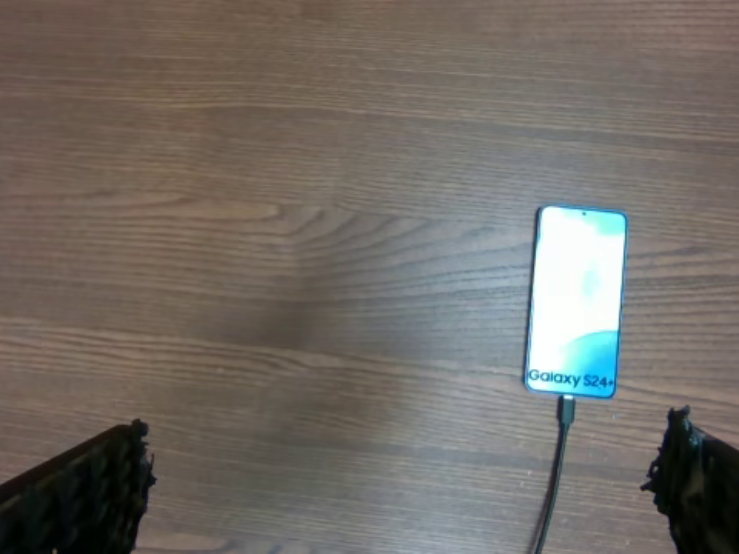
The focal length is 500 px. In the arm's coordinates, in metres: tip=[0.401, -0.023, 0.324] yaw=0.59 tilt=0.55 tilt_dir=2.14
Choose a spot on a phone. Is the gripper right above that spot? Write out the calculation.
Phone: pixel (579, 248)
Spot straight below the gripper: (381, 355)
Gap right in the picture ≈ 0.166 m
Gap up in the picture ≈ 0.090 m
Picture right, in the arm's axes = (cos(yaw), sin(yaw)) = (cos(0.59), sin(0.59)) = (0.831, 0.556)
Picture up, in the arm's axes = (-sin(yaw), cos(yaw)) = (-0.556, 0.831)
Move = gap right × picture right + gap up × picture up = 0.166 × (0.831, 0.556) + 0.090 × (-0.556, 0.831) = (0.088, 0.167) m
New position = tip + move = (0.401, -0.023) + (0.088, 0.167) = (0.489, 0.144) m
Distance to move = √(0.088² + 0.167²) = 0.189 m
Lined up (within 0.02 m)? 0.189 ≥ 0.02, so no
